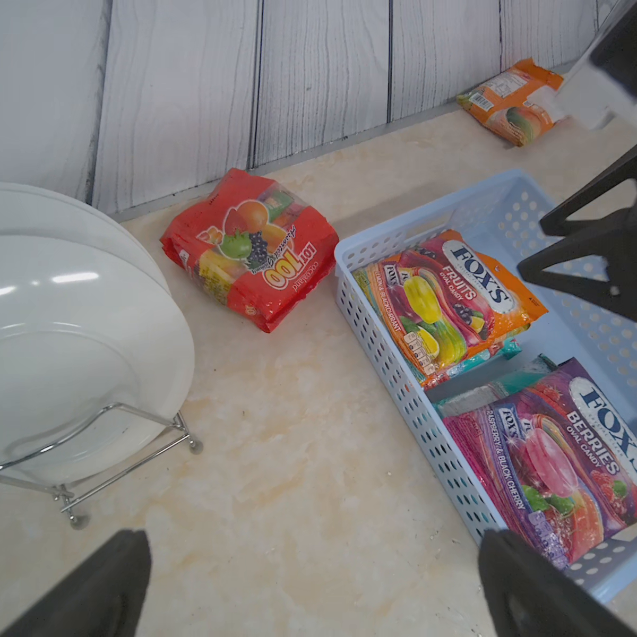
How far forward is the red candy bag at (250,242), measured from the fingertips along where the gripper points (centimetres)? Around 32.3 cm forward.
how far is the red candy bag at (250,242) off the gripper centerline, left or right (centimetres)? Should be 5.7 cm to the left.
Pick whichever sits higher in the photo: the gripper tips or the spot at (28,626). In the photo, the gripper tips appear higher than the spot at (28,626).
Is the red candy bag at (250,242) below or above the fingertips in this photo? In the photo, the red candy bag at (250,242) is above the fingertips.
